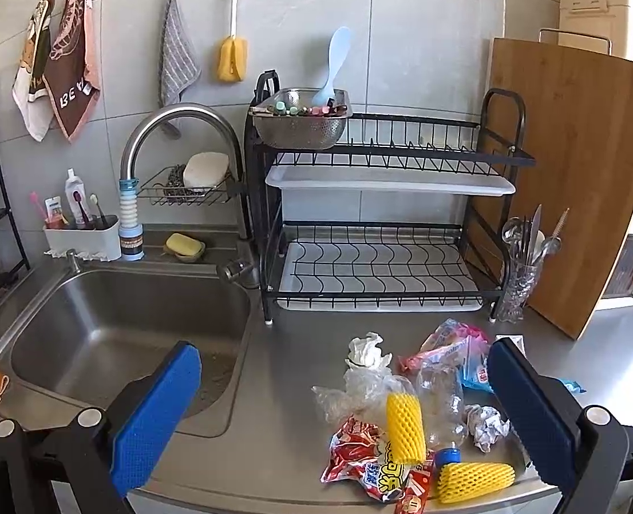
The scene depth at the sink at (128, 326) is 32.2 inches.
Looking through the camera, the black dish rack at (379, 218) is about 29.5 inches away.
As the crow flies, the black dish rack at (379, 218) to the sink at (128, 326) is 27.1 inches.
The spot at pixel (617, 183) is at a depth of 14.7 inches.
The image puts the spot at pixel (557, 345) at a depth of 19.8 inches.
Of the spot at pixel (217, 57) and the spot at pixel (264, 162), nearest the camera position is the spot at pixel (264, 162).
The spot at pixel (421, 361) appears at a camera distance of 18.6 inches.
